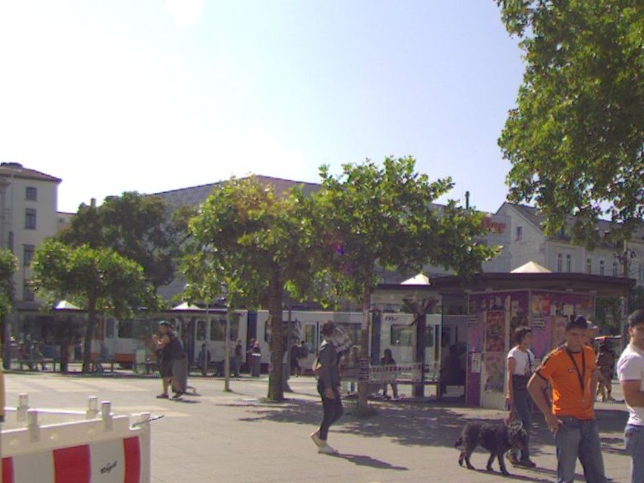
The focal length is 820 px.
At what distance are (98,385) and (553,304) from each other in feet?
38.2

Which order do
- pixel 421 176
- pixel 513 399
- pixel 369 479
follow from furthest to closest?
pixel 421 176, pixel 513 399, pixel 369 479

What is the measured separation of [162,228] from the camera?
65.0m

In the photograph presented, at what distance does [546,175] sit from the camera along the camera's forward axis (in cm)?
2640

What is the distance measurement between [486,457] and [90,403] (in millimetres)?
9784

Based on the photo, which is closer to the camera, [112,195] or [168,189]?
[112,195]

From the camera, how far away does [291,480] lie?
27.2ft

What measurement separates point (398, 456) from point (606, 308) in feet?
141

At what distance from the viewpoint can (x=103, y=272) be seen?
34258 millimetres

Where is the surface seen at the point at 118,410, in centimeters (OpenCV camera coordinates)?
(-378, 303, 1538)

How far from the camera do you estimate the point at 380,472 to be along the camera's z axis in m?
8.70

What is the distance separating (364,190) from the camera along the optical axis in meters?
14.2

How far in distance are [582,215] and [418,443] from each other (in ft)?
61.4

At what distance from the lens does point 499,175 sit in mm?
26602

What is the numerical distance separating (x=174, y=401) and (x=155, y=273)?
4941 cm

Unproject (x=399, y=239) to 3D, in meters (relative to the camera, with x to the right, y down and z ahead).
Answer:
(1.43, -0.02, 15.00)

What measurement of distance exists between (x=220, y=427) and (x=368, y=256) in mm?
4993

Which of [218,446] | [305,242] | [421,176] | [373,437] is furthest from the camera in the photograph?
[421,176]

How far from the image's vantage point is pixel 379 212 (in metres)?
14.3

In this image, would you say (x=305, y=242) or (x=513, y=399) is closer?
(x=513, y=399)

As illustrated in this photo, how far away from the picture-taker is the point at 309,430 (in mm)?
12397

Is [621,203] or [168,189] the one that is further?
[168,189]

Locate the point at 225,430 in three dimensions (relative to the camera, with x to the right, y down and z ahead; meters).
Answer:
(-1.46, 2.77, 12.49)
